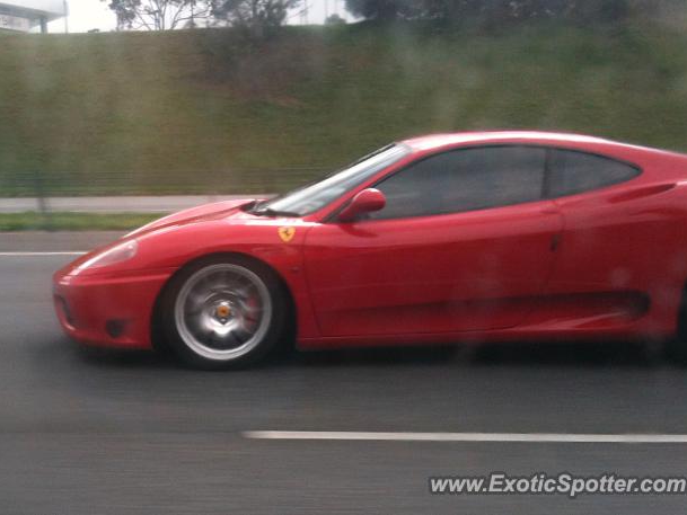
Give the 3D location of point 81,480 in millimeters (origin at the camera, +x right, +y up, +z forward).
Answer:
(-1063, -907, 3803)

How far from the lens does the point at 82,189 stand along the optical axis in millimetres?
14269

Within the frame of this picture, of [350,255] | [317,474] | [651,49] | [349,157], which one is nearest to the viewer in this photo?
[317,474]

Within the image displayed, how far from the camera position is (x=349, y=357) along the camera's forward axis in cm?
564

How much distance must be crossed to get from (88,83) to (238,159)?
7.48 metres

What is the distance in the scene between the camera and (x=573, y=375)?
5.34 metres

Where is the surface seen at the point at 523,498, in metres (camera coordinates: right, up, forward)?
(0.70, -0.94, 3.66)

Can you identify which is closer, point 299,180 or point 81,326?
point 81,326

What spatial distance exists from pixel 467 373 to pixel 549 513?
1.81 m

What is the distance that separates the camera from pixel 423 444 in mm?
4220

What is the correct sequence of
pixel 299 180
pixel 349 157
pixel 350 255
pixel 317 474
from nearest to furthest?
pixel 317 474 → pixel 350 255 → pixel 299 180 → pixel 349 157

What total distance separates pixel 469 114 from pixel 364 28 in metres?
7.14

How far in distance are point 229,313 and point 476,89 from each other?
25670 millimetres

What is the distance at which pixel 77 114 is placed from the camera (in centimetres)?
2898

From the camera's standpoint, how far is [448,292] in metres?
5.28

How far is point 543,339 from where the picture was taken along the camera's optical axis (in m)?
5.42

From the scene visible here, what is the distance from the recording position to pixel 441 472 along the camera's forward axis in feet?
12.8

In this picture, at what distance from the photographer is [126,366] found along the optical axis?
5449mm

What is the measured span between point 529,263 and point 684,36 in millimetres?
29668

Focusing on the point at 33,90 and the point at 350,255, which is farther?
the point at 33,90

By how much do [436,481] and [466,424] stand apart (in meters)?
0.72

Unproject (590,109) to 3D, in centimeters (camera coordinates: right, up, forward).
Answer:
(749, 448, 2843)

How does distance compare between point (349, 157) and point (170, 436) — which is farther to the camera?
point (349, 157)
